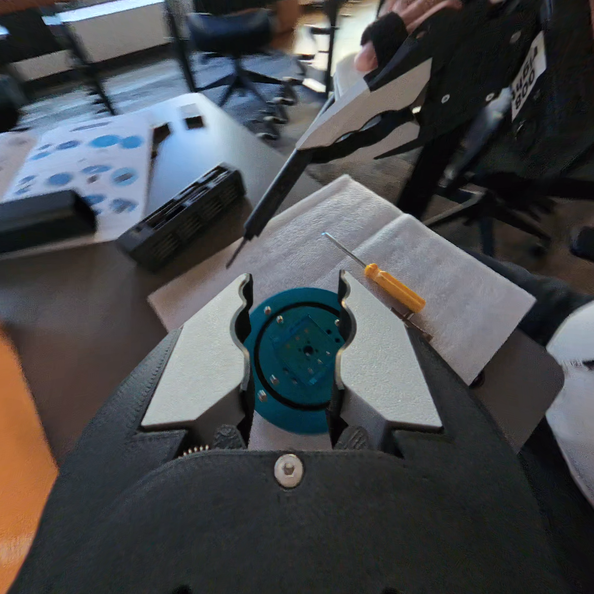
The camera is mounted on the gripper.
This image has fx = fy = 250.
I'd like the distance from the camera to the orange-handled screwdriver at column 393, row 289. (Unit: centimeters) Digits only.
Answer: 25.3
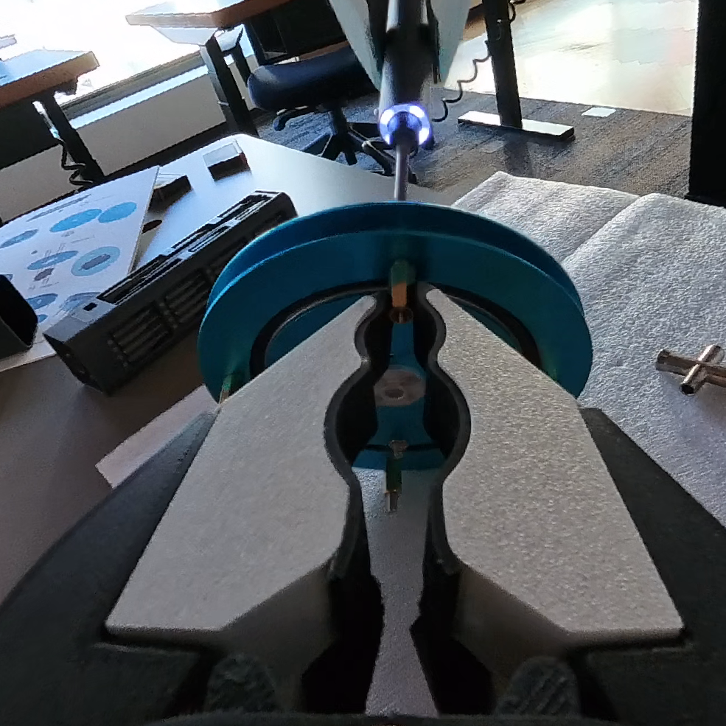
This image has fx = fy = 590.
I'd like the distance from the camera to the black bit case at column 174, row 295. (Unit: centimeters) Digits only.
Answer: 36.0
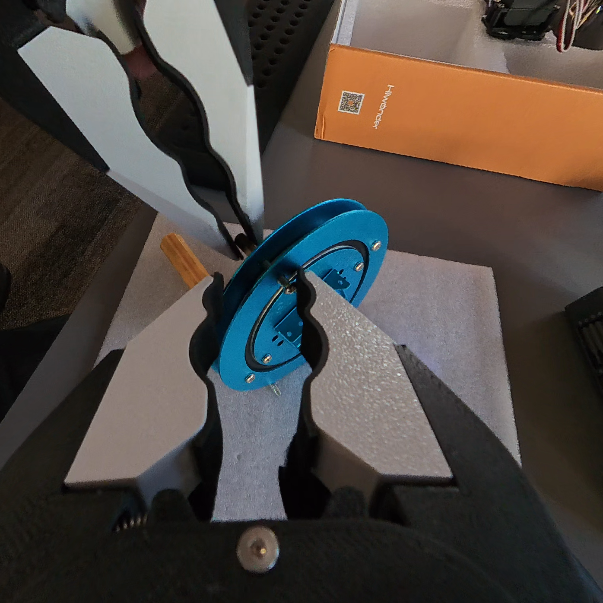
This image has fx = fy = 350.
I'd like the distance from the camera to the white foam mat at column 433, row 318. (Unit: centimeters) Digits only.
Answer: 27.3
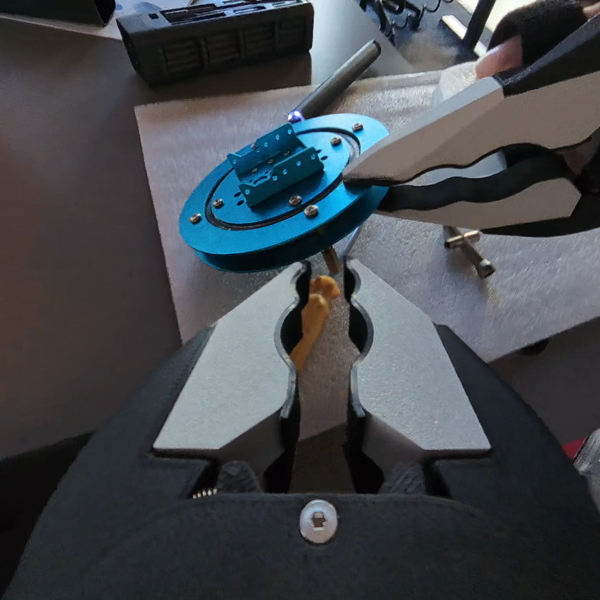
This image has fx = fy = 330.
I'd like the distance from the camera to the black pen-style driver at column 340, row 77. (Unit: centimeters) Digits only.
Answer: 28.2
